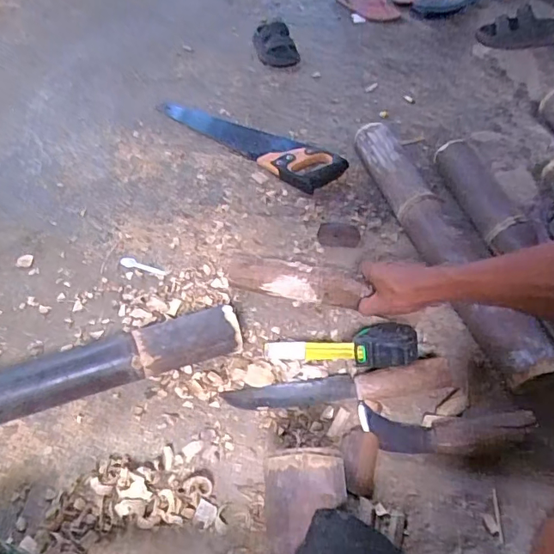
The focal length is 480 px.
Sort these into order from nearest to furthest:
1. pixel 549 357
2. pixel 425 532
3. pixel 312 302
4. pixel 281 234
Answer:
pixel 425 532, pixel 549 357, pixel 312 302, pixel 281 234

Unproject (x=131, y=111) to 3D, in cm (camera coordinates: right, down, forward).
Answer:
(-31.8, -36.2, 101.6)

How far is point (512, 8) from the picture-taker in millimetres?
1144

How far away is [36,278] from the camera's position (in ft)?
2.49

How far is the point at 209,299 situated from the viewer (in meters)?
0.74

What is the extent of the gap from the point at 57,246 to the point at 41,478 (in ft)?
1.28

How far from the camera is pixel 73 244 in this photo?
2.644 ft

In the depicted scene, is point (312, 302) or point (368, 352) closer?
point (368, 352)

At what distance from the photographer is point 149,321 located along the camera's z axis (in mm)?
712

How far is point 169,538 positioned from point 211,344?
0.23 metres

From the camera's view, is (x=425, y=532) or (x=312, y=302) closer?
(x=425, y=532)

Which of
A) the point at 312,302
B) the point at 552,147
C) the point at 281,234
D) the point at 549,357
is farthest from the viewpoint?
the point at 552,147

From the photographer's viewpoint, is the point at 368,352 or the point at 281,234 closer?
the point at 368,352

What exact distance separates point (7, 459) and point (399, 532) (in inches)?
18.78

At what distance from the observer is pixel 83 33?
48.31 inches

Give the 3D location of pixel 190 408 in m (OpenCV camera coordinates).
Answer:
(-0.116, 0.173, 0.632)

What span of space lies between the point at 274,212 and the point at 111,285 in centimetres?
31.2

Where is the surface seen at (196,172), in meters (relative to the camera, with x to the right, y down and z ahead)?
(-0.158, -0.204, 0.918)

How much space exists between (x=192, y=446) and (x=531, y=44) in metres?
1.15

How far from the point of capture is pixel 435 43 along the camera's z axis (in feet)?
3.89

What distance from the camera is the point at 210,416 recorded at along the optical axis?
2.058 ft

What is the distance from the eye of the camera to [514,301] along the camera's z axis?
485 millimetres

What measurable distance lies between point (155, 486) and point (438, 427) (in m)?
0.35
